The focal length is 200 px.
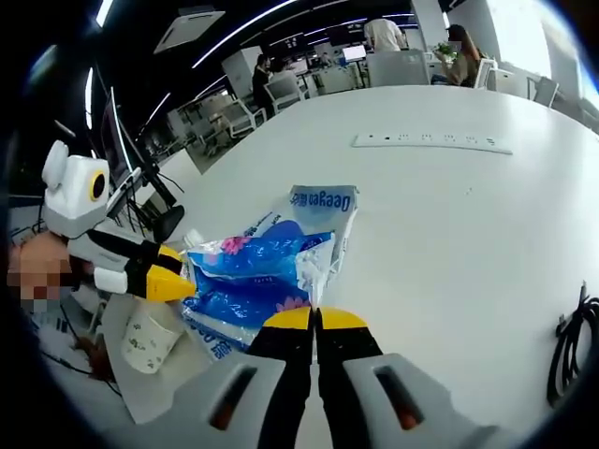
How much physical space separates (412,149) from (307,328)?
0.927ft

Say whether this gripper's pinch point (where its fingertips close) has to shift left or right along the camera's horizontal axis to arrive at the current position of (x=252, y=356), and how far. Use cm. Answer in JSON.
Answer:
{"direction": "left", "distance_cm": 3.2}

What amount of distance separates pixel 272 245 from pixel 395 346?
12.9cm

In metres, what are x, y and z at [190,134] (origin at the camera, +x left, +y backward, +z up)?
(3.374, -4.477, 2.382)

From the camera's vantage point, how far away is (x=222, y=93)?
4.607 meters

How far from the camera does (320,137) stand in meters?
0.396

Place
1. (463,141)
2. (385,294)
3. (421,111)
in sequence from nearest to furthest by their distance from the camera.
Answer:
(385,294), (463,141), (421,111)

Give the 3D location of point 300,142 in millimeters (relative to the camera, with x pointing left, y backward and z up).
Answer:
(19, -406, 164)

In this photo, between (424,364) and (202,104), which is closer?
(424,364)

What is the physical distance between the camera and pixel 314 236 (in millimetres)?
160

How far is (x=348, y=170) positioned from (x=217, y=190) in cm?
27.8

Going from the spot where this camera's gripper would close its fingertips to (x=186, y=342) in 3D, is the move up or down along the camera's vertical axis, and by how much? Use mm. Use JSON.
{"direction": "down", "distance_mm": 79}

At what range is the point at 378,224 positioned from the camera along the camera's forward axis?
0.185 metres

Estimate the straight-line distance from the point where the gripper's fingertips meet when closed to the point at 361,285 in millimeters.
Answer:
36

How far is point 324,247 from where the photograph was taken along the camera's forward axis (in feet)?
0.478

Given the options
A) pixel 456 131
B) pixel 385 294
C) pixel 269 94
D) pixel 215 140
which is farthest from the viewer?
pixel 215 140

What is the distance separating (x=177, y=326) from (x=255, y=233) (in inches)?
5.65

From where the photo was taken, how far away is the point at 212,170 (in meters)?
0.509

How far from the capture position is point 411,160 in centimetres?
23.9

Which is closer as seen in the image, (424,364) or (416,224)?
(424,364)

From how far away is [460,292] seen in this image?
0.356 feet

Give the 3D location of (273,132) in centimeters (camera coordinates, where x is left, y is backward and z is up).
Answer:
(10.9, -55.6, 26.3)

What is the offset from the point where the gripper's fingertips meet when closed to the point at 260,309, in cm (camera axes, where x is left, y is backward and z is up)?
(4.6, 0.0, -1.0)

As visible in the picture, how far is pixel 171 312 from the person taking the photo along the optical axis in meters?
0.164

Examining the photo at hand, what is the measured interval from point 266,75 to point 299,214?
305.7 cm

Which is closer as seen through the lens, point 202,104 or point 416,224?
point 416,224

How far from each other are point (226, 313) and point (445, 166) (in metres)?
0.290
